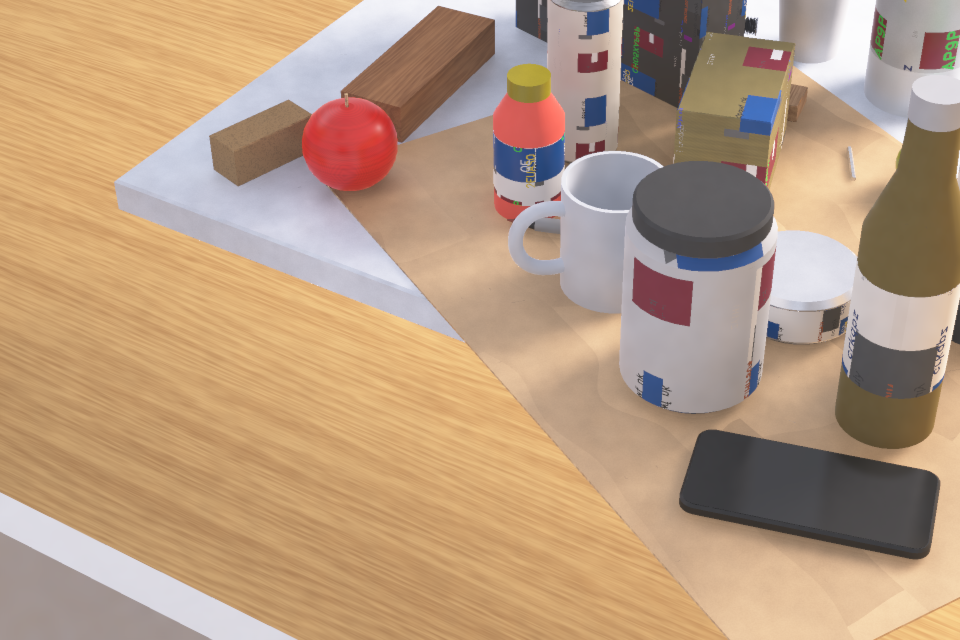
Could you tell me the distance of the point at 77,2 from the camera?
2.765 metres

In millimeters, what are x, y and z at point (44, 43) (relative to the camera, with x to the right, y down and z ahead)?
(-670, -425, 2664)

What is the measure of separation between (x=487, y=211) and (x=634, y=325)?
8.96 inches

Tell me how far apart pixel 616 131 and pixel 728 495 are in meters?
0.371

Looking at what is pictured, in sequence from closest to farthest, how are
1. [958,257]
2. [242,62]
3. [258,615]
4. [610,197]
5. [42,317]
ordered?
[958,257]
[610,197]
[258,615]
[42,317]
[242,62]

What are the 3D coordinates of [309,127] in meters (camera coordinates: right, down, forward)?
(-0.121, -0.137, 1.230)

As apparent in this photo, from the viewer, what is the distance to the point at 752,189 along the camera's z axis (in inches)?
39.98

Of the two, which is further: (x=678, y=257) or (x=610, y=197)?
(x=610, y=197)

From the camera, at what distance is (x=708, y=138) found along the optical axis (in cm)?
119.6

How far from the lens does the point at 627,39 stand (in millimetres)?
1344

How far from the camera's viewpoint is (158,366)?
2057 mm

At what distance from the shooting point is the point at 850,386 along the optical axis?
1.027 m

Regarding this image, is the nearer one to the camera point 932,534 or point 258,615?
point 932,534

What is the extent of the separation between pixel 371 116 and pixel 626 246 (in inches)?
10.96

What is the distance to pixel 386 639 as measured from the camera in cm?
172.2

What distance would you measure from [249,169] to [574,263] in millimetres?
277

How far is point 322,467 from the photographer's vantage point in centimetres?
191.7

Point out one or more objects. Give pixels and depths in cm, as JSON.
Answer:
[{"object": "bottle", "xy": [527, 142], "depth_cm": 118.0}, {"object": "box", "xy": [736, 104], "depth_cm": 119.4}]
